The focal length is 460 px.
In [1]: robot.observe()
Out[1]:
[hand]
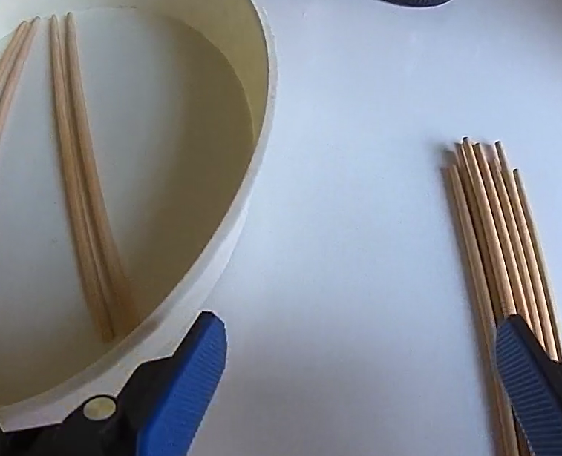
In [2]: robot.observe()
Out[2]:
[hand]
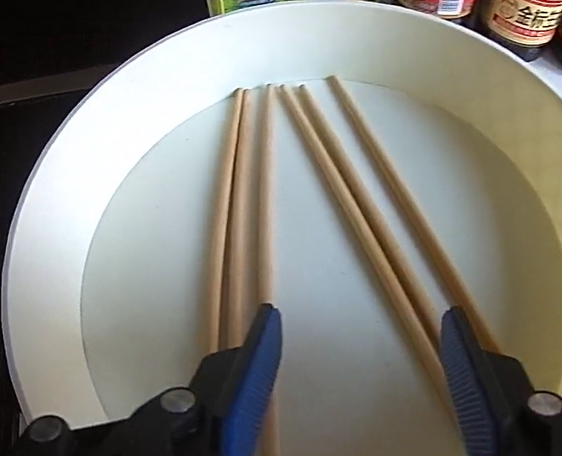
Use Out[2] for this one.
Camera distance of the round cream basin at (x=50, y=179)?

20.8 cm

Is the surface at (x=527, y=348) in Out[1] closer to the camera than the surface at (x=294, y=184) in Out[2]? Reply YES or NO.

YES

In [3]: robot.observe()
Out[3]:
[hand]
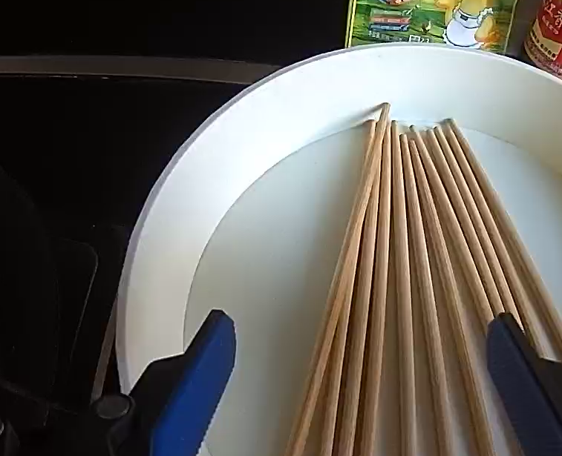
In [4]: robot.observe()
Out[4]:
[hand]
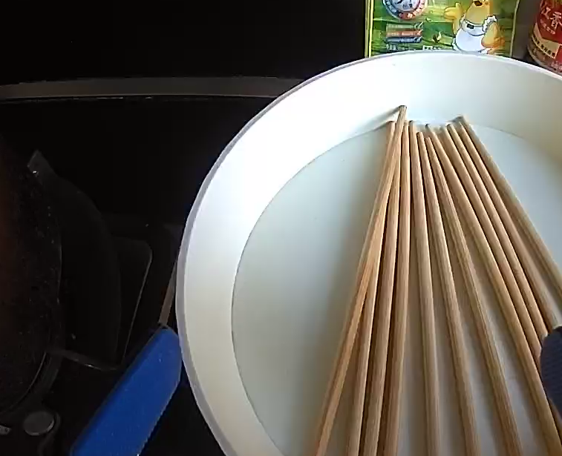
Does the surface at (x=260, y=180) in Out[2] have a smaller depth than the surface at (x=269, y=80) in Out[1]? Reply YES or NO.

NO

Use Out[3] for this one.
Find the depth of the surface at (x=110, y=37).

32.3 cm

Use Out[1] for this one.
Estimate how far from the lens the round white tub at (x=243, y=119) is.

24.6 cm

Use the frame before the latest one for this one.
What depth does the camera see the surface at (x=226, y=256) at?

23.9 cm

